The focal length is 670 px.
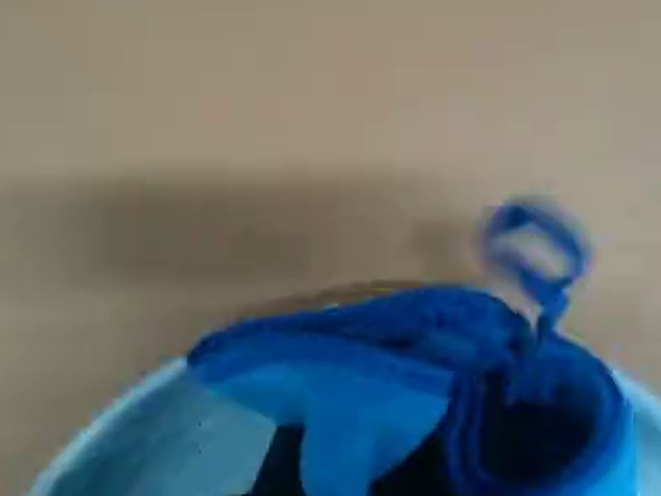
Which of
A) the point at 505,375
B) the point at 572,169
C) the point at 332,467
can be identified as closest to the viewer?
the point at 332,467

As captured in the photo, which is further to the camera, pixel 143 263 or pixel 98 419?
pixel 143 263

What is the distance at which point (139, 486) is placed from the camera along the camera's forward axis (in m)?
0.171

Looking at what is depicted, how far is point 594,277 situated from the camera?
0.574 feet

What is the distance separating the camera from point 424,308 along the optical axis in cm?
15.1

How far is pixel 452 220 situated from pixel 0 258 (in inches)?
4.75

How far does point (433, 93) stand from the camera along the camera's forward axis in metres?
0.177

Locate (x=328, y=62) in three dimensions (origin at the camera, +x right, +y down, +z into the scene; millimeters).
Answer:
(0, -50, 179)

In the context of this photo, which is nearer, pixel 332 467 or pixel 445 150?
pixel 332 467

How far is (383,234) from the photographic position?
0.586ft

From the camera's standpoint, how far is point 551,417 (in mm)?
138

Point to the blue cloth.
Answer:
(394, 356)

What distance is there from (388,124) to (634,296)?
8.2 cm

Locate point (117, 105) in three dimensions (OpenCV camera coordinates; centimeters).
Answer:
(-5.6, -3.8, 18.3)

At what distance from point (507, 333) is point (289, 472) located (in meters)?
0.058

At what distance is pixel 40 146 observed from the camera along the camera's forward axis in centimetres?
18.4

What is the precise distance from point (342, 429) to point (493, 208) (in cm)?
8.1

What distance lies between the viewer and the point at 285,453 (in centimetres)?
12.8
